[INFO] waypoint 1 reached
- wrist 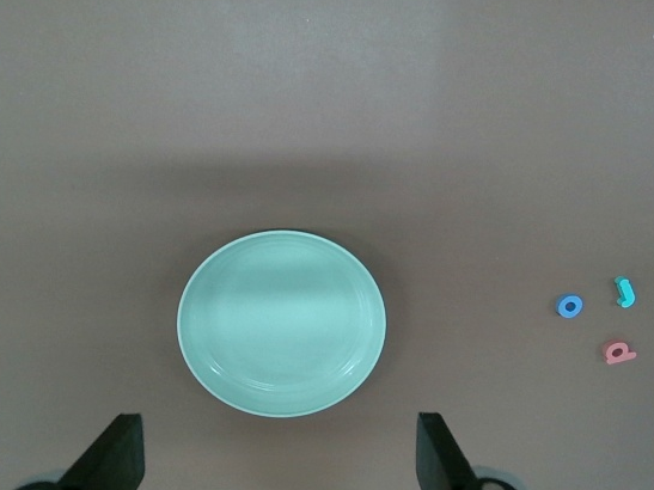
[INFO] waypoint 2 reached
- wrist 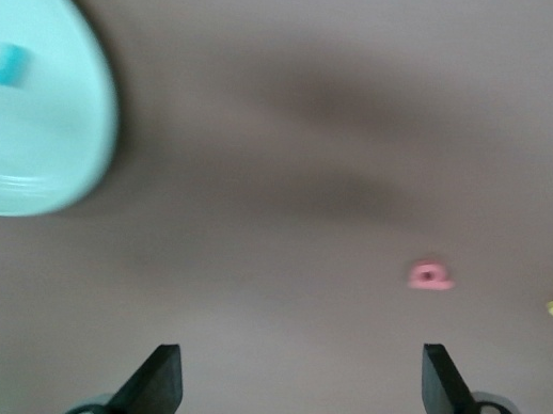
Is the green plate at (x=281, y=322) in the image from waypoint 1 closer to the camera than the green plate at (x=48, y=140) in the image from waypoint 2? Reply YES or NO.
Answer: NO
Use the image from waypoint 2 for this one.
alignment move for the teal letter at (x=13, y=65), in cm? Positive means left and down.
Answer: [20, -14]
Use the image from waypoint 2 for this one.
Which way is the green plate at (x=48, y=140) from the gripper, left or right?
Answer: left
